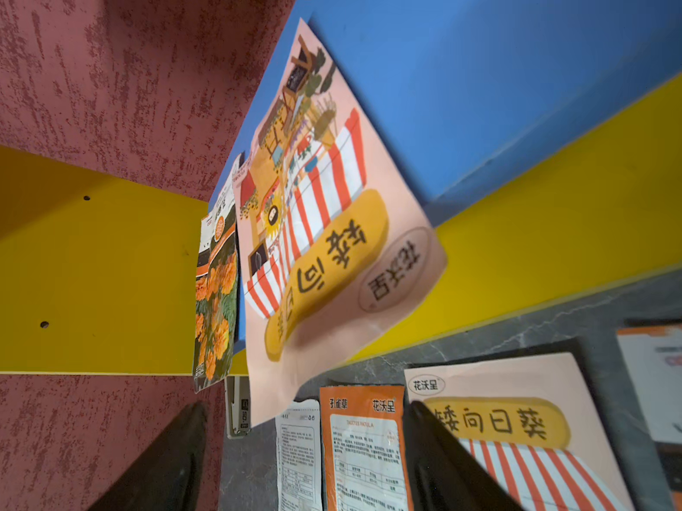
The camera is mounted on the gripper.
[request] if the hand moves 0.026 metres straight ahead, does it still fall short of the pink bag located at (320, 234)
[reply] Yep.
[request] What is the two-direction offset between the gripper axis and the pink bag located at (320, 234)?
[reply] Right 0.007 metres / up 0.045 metres.
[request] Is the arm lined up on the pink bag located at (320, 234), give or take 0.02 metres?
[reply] Nope.
